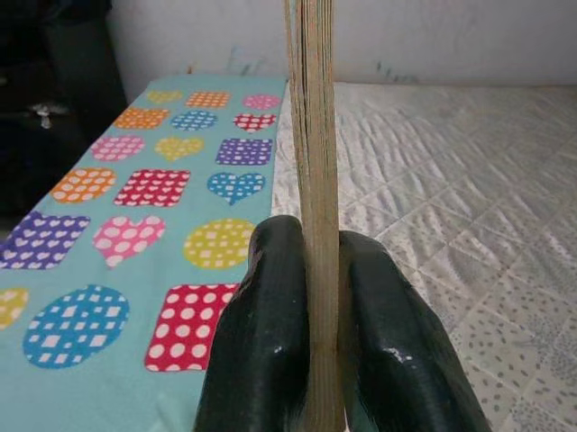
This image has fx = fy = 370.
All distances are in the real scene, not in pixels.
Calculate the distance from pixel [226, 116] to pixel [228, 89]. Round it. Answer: around 9 in
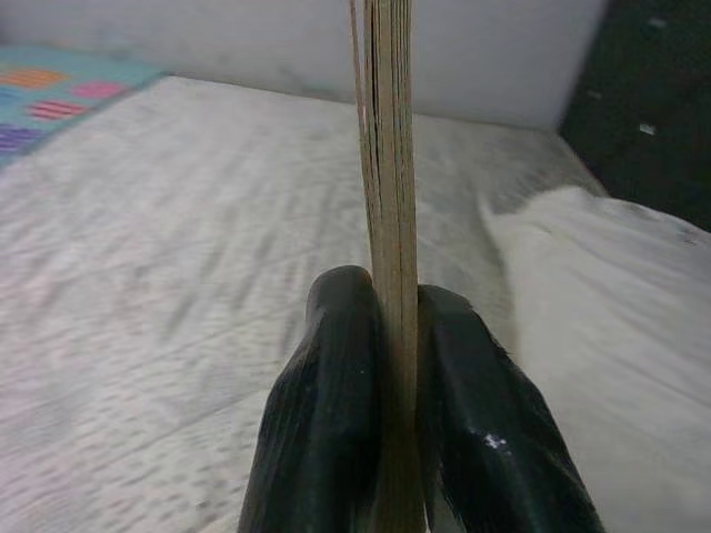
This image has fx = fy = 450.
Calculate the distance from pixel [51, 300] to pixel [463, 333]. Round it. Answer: around 26 in
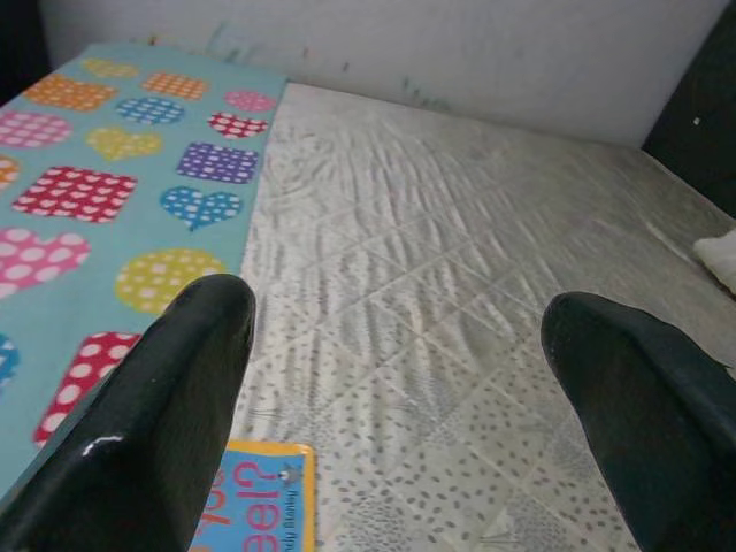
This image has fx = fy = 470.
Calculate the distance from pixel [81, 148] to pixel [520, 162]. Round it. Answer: around 40 in
